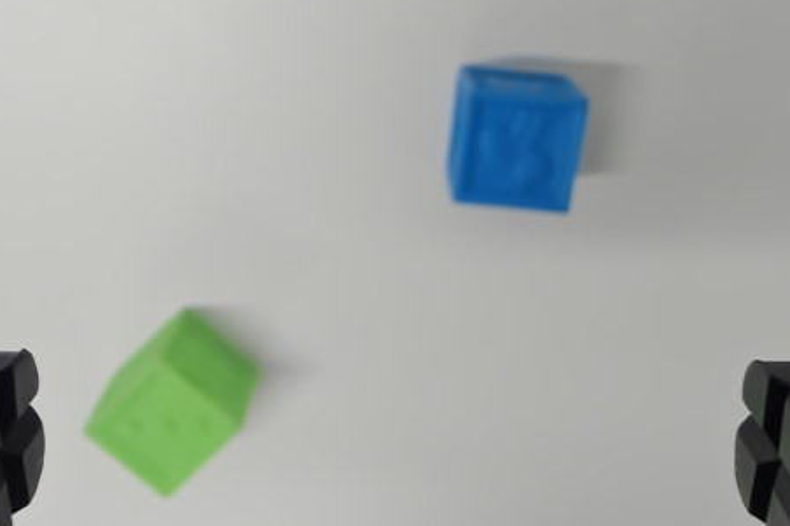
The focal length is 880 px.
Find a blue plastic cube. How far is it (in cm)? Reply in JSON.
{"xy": [518, 121], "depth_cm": 39.2}
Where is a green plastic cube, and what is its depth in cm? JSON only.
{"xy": [172, 406], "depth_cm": 42.2}
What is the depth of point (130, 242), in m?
0.46
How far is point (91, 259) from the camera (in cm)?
45.8
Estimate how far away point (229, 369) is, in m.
0.46
